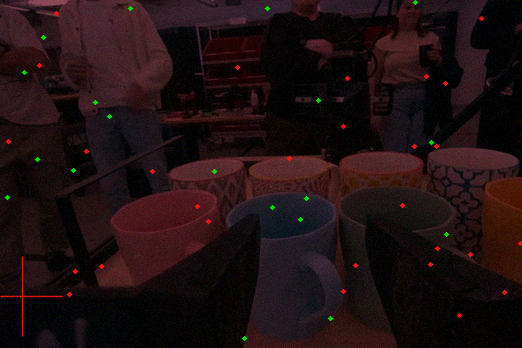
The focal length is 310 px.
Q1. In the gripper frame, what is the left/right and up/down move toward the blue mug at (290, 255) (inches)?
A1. left by 0.4 / down by 2.8

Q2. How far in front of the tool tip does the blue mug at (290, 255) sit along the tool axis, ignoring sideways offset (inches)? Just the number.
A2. 3.6

